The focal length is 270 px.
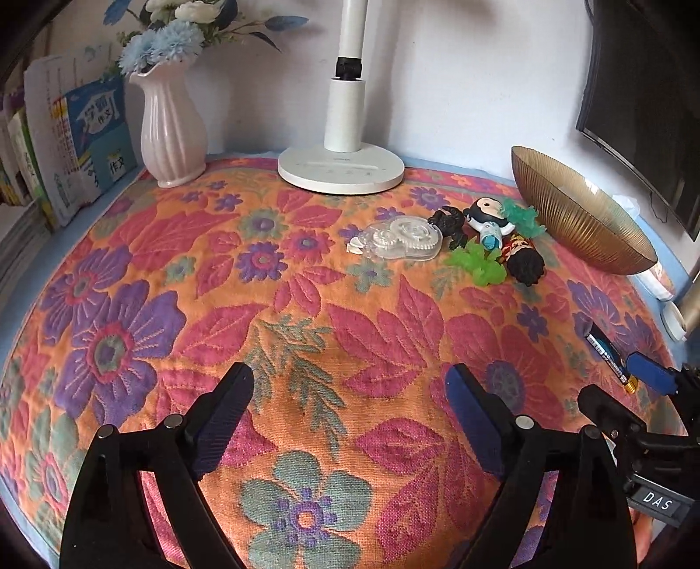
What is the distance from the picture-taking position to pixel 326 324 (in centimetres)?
15.8

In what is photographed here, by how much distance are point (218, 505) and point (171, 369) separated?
0.263 ft

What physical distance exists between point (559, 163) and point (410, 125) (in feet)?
0.907

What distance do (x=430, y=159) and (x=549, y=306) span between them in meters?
0.329

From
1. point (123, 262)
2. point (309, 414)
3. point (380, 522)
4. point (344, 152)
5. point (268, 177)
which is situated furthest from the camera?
point (344, 152)

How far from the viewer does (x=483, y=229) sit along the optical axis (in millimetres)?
218

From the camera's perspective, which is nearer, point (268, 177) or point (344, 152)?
point (268, 177)

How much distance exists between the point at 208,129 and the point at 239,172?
0.173m

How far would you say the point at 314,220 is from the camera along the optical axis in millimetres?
231

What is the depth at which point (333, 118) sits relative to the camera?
287 millimetres

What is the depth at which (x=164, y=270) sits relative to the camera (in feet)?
0.574

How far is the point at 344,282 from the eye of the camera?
7.15 inches

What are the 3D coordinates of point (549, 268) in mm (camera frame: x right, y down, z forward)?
(209, -24, 218)

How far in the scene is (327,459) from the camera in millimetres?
106

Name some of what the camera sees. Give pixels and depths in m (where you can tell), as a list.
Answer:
- clear tape dispenser [400,241]
- pink vase [173,136]: 0.228 m

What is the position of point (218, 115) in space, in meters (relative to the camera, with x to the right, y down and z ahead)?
(-0.211, -0.292, 0.335)

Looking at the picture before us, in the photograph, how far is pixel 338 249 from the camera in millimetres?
205

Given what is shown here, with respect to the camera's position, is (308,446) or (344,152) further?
(344,152)
